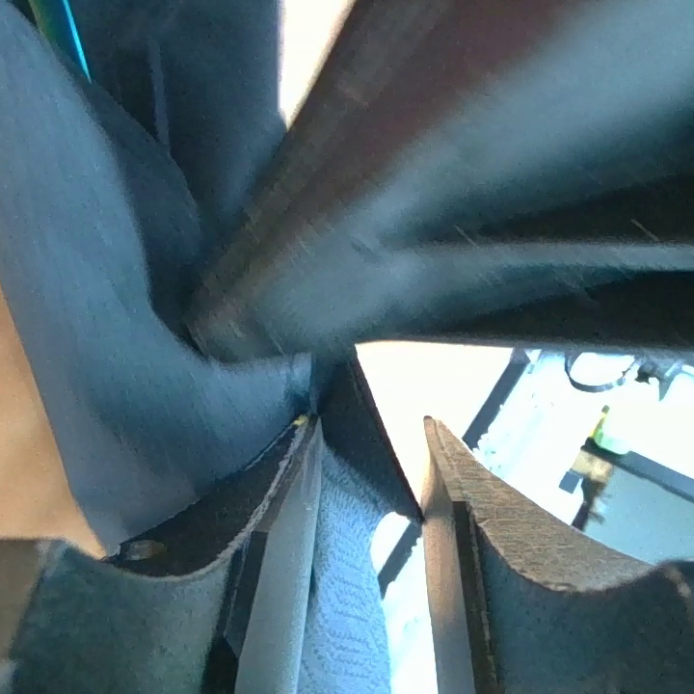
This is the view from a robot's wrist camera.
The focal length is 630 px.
[request] Give me the side offset to the grey-blue garment located at (108, 191), measured from the fingertips.
(A) right: 35 mm
(B) left: 35 mm
[reply] B
[request] Estimate the distance from the camera to the grey-blue garment located at (108, 191).
(A) 84 mm
(B) 52 mm
[reply] A
